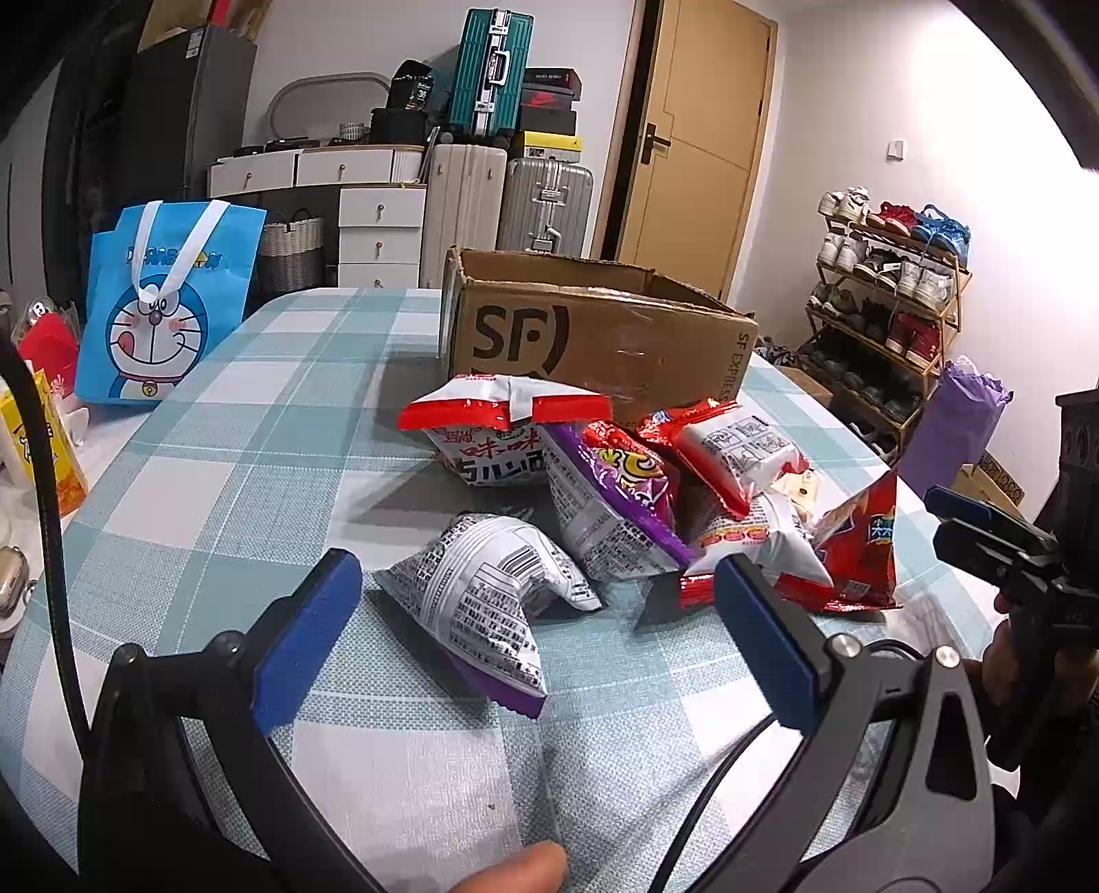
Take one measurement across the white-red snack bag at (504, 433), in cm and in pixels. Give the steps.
True size ≈ 7.6 cm
Endpoints: (504, 375), (504, 484)
Size in pixels = 484 - 375 = 109 px
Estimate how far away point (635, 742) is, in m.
0.181
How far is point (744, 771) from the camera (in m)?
0.161
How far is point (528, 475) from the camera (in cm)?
30.0
